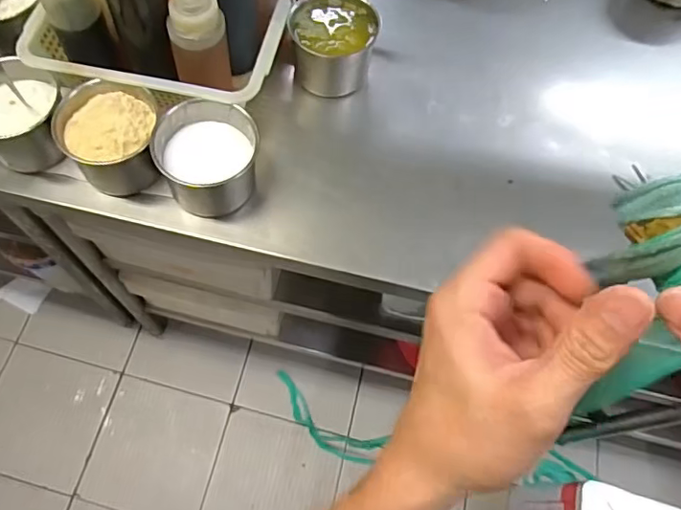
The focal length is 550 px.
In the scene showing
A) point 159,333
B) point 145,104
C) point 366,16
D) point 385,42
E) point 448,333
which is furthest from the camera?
point 159,333

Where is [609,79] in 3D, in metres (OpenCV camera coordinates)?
(0.385, -0.255, 0.819)

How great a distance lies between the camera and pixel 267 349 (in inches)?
56.64

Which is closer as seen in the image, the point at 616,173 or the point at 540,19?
the point at 616,173

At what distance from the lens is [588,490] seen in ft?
3.443

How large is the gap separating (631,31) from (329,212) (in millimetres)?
570

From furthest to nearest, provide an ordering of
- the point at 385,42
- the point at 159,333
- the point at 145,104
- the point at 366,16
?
the point at 159,333
the point at 385,42
the point at 366,16
the point at 145,104

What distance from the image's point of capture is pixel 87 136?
605mm

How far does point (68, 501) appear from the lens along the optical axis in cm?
128.0

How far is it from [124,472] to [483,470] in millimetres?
1308

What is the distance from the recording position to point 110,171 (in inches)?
25.20

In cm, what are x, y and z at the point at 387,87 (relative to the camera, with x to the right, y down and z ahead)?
(6.4, -23.9, 77.5)

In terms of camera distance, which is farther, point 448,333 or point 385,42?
point 385,42

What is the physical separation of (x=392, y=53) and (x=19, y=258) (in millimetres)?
805

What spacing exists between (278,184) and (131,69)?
23.4 centimetres

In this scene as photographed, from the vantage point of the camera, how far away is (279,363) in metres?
1.436

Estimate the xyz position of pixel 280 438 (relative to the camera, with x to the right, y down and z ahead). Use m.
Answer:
(-0.157, 0.460, 1.384)

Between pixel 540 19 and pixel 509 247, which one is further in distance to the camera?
pixel 540 19

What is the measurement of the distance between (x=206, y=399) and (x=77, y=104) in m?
0.954

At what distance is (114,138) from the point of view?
60.3cm

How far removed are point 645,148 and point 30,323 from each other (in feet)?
4.752

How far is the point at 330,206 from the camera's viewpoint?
693 mm

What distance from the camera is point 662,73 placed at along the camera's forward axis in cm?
83.1
